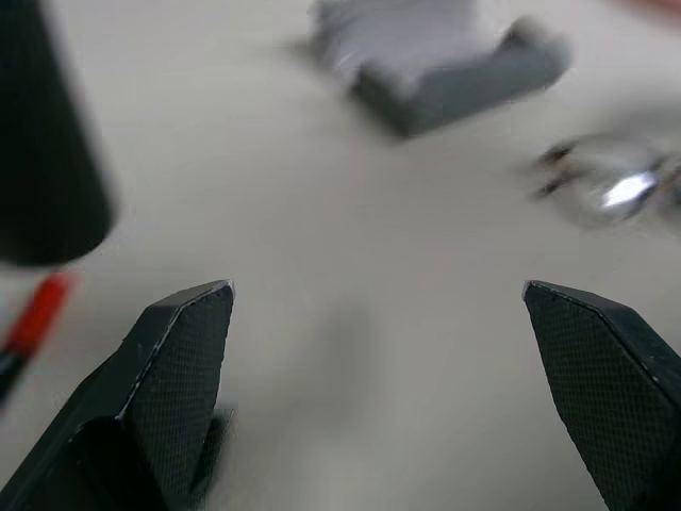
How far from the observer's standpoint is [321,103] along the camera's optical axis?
275mm

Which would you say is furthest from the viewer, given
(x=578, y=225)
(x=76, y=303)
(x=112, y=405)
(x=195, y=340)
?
(x=578, y=225)

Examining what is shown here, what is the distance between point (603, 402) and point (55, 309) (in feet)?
0.620

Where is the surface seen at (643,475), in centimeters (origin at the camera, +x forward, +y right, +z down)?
(6.1, 4.4, 3.2)

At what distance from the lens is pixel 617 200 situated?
24.7cm

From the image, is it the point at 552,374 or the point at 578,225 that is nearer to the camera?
the point at 552,374

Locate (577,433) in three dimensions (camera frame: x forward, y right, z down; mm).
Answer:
(80, 45, 34)

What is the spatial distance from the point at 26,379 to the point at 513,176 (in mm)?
257

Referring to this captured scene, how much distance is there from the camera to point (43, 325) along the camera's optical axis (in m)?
0.165

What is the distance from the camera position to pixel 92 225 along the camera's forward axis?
193mm

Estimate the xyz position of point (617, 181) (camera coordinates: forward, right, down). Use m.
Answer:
(0.257, 0.170, -0.047)

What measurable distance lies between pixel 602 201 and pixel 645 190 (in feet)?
0.115

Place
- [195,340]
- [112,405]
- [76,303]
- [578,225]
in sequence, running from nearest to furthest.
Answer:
[112,405], [195,340], [76,303], [578,225]

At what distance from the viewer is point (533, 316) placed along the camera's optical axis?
9.9 centimetres

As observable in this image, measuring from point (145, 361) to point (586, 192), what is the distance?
26.1 cm

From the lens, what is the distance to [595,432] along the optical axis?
0.073 meters

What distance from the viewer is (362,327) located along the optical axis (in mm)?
169

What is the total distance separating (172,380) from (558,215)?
0.228 m

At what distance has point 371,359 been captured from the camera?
15.8 cm

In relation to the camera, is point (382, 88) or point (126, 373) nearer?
point (126, 373)

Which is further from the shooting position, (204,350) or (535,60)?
(535,60)

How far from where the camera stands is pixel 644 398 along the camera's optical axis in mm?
61

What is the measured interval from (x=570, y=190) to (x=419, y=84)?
109mm
